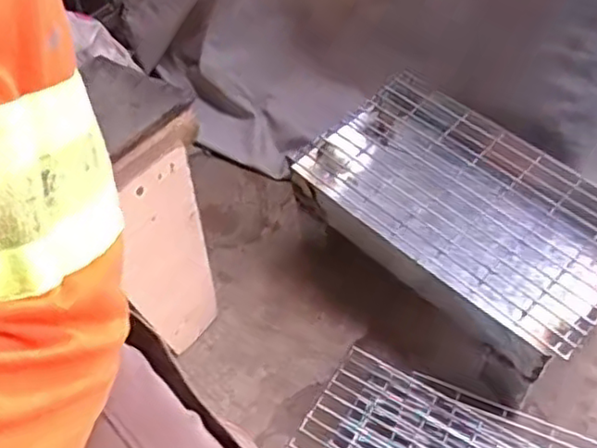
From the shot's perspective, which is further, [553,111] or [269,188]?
[269,188]

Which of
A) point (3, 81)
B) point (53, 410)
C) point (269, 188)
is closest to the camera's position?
point (3, 81)

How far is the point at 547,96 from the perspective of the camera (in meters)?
0.810

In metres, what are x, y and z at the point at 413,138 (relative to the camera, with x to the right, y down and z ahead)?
(0.147, -0.109, 0.838)

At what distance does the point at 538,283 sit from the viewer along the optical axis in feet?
2.305

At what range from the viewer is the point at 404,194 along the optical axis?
783 millimetres

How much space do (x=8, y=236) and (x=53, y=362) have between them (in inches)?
1.50

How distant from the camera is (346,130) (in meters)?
0.843

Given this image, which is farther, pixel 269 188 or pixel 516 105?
pixel 269 188

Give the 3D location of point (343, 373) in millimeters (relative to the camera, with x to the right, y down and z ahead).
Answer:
(53, 174, 766)

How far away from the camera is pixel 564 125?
2.653ft

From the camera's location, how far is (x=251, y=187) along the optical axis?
3.327 ft

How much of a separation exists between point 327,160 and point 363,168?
1.97 inches

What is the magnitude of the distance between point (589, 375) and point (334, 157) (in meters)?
0.417

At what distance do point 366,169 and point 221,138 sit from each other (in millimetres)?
346

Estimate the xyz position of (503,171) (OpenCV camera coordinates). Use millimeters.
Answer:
(249, -63, 792)

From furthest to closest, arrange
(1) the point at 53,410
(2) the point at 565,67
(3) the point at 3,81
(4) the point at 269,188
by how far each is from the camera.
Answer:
(4) the point at 269,188
(2) the point at 565,67
(1) the point at 53,410
(3) the point at 3,81

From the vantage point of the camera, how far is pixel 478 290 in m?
0.706

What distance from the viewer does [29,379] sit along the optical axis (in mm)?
179

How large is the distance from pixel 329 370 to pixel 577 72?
18.20 inches

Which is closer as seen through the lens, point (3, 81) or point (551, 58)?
point (3, 81)

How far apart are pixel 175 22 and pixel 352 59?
326 millimetres

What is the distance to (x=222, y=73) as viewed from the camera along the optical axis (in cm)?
111.8
